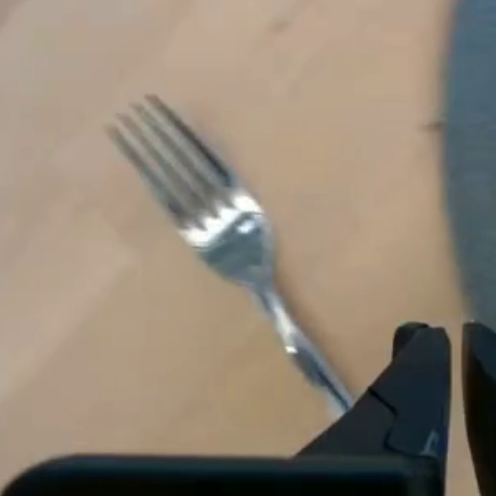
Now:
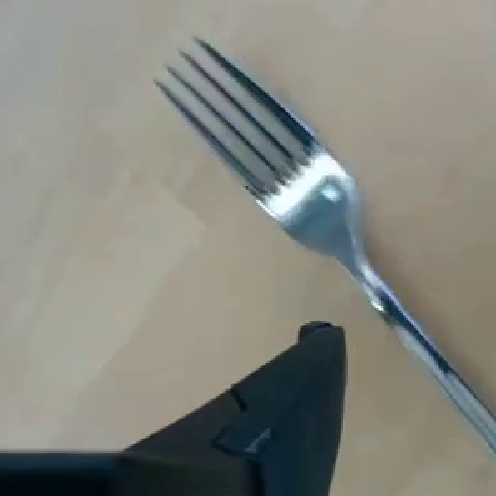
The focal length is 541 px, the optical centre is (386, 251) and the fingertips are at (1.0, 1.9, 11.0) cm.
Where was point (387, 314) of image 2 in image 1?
[287, 337]
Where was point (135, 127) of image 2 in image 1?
[83, 163]
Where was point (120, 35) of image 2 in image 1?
[82, 87]
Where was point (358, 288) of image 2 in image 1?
[265, 313]
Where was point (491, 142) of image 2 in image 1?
[386, 198]
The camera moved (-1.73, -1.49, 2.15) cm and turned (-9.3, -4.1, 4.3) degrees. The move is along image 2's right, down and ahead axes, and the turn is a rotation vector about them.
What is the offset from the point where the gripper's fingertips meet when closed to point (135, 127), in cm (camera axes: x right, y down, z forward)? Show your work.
In image 1: (83, 163)
Lens distortion: small
With the camera's turn undone = (83, 163) rotated by (9.3, 4.1, -4.3) degrees = (113, 97)
Shift in y = 97 − 127 = -30 px
Pixels from centre = 97 − 251 = -154 px
Depth = (focal length × move down − pixels from centre × move ahead) ÷ shift = (541 × (-1.49) − (-154) × 2.15) ÷ (-30) = (-806.09 − (-331.1)) ÷ (-30) = -474.99 ÷ (-30) = 15.8 cm
Right of the camera = (x − centre x) × depth ÷ focal length = (135 − 386) × 15.8 ÷ 541 = -7.3 cm
Down from the camera = (y − centre y) × depth ÷ focal length = (127 − 251) × 15.8 ÷ 541 = -3.6 cm
Offset = (right, down, depth) − fingertips = (-7.3, -3.6, 15.8) − (1.0, 1.9, 11.0) = (-8.3, -5.5, 4.8) cm
Would closing now pinch that exact spot? no
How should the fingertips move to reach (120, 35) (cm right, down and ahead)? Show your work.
In image 1: (82, 87)
Lens distortion: small, but the parallax is too slight for a reliable depth
Depth by eye ≈ 15.4 cm
Right of the camera = (x − centre x) × depth ÷ focal length = (120 − 386) × 15.4 ÷ 541 = -7.6 cm
Down from the camera = (y − centre y) × depth ÷ focal length = (35 − 251) × 15.4 ÷ 541 = -6.1 cm
Offset = (right, down, depth) − fingertips = (-7.6, -6.1, 15.4) − (1.0, 1.9, 11.0) = (-8.6, -8.0, 4.4) cm
Would closing now pinch that exact spot? no
